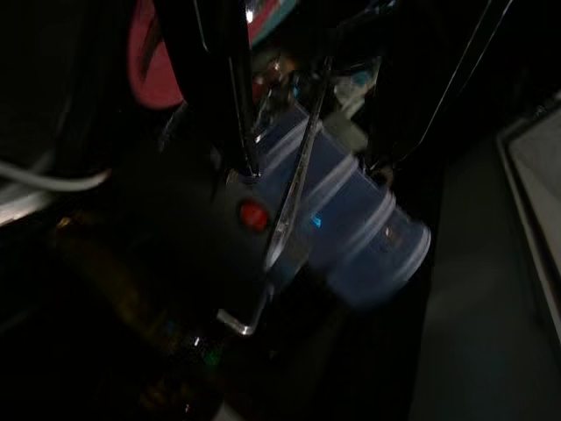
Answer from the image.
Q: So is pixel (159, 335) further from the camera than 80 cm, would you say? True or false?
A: false
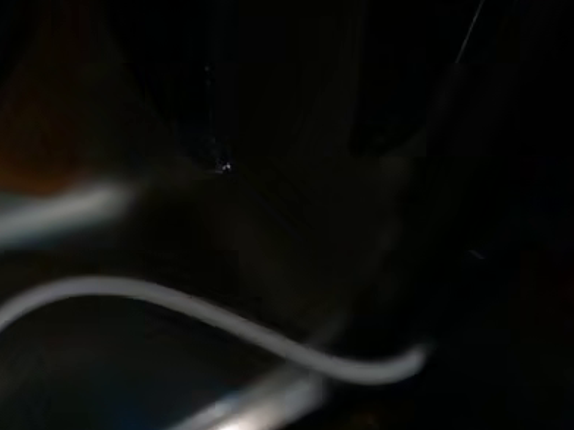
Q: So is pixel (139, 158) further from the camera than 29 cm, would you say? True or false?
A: true
